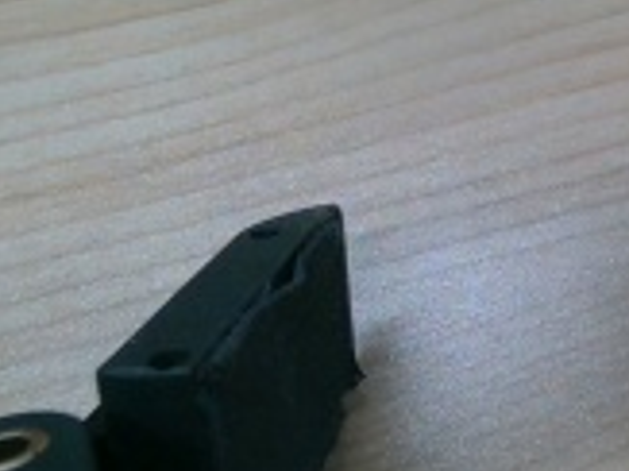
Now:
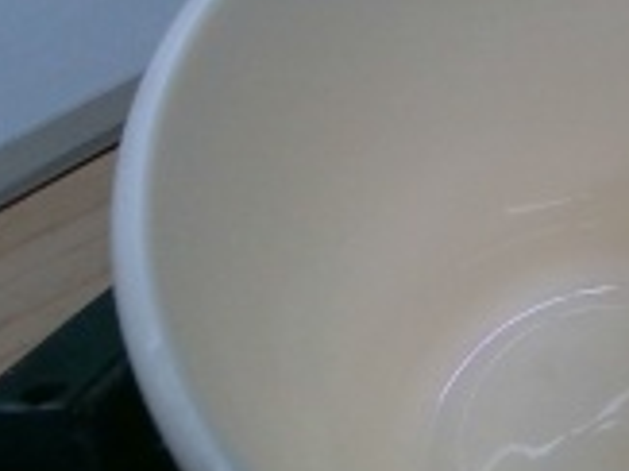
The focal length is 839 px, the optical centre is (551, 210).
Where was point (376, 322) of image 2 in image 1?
out of view
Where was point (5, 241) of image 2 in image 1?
out of view
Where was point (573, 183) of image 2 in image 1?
out of view
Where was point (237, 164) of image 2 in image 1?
out of view
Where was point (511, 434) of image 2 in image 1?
out of view
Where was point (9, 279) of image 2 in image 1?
out of view
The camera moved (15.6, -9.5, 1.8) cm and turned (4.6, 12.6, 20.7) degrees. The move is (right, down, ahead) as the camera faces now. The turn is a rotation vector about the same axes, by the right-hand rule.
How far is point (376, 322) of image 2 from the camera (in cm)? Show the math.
Match in image 1: out of view, so can't triangulate
Depth by eye ≈ 10.2 cm
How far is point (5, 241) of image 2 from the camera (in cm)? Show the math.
Match in image 1: out of view, so can't triangulate
Depth by eye ≈ 16.3 cm
